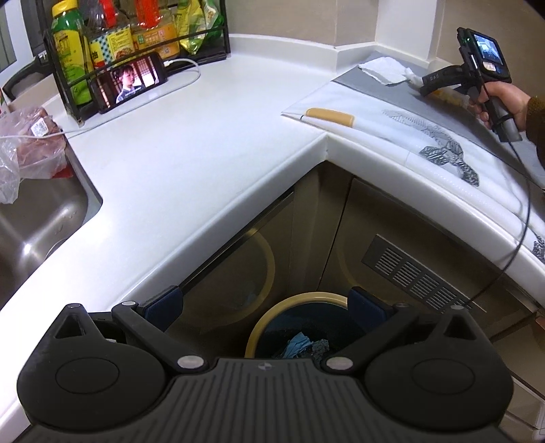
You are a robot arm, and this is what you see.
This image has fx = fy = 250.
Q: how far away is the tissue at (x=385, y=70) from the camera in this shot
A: 0.423 metres
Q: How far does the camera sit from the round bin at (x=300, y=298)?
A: 0.520 metres
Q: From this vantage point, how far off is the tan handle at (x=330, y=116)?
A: 0.287 metres
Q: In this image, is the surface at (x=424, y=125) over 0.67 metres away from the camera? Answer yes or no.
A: no
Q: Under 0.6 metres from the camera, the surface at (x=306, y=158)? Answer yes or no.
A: yes
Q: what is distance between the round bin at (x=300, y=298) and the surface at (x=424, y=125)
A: 0.407 metres
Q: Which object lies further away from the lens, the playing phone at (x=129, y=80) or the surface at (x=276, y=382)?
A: the playing phone at (x=129, y=80)
